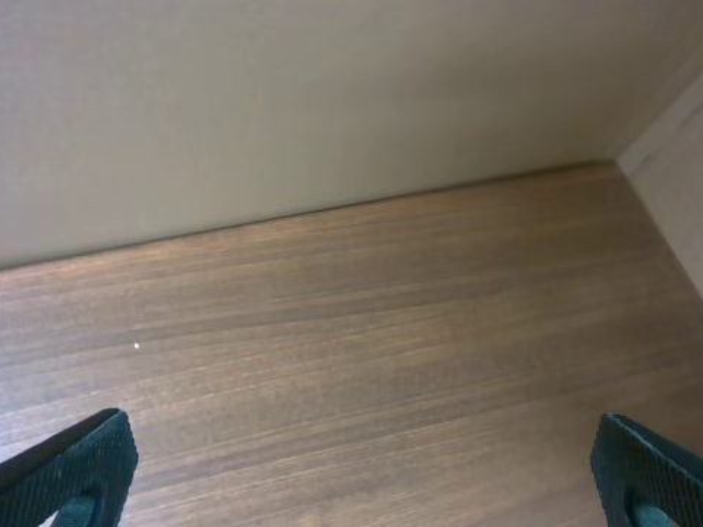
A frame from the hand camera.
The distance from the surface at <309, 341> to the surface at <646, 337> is 36.9cm.
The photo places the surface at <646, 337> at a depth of 51.2cm.
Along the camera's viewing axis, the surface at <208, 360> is 45.0cm out.
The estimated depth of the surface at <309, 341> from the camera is 46.8cm.
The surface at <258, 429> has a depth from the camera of 42.7cm.
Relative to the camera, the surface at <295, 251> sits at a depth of 51.2cm.
